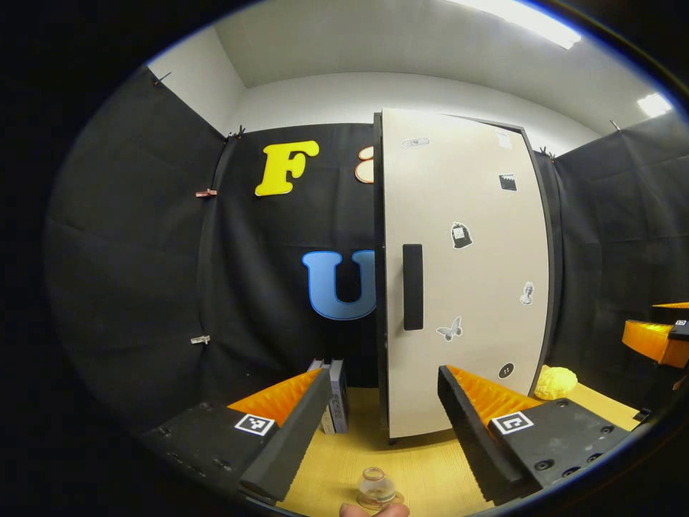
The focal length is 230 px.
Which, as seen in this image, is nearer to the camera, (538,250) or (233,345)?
(538,250)

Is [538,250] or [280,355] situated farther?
[280,355]

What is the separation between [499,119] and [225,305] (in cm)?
181.9

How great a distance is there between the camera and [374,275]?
86.3 centimetres

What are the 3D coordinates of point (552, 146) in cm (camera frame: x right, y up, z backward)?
(129.9, 86.4, -85.0)

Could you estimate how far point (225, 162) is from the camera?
95.9 cm

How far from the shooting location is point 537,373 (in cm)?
30.8

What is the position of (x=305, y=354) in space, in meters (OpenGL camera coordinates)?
(-0.178, -0.451, -0.881)

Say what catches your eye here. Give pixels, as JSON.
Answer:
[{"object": "desk", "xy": [420, 459]}]

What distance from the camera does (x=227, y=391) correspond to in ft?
2.730

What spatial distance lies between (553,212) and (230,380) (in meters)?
1.995

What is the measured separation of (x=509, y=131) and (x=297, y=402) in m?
0.631

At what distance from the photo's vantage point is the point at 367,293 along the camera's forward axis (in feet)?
2.829

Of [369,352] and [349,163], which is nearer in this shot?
[369,352]

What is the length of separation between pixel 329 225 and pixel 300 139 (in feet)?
1.770

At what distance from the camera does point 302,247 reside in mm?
912

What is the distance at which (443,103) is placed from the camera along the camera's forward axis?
93.0 centimetres

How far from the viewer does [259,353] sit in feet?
2.967
